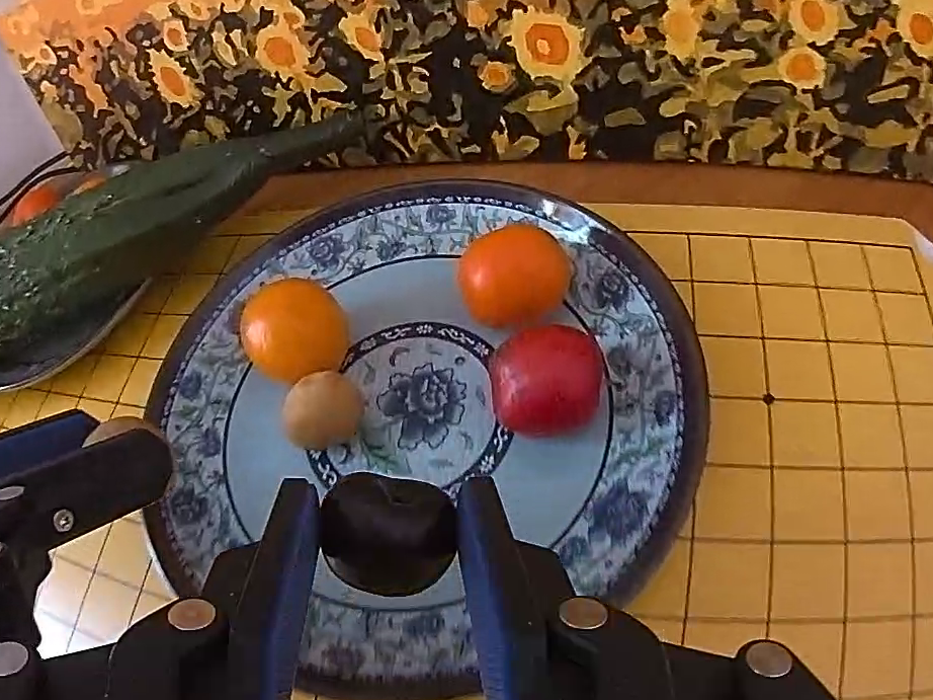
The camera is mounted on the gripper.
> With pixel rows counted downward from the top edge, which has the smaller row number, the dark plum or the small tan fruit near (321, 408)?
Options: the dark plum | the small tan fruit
the small tan fruit
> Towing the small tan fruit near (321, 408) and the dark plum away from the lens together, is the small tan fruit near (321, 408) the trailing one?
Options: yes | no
no
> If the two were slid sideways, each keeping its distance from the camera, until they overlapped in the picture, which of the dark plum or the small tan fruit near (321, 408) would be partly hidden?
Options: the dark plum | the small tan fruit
the small tan fruit
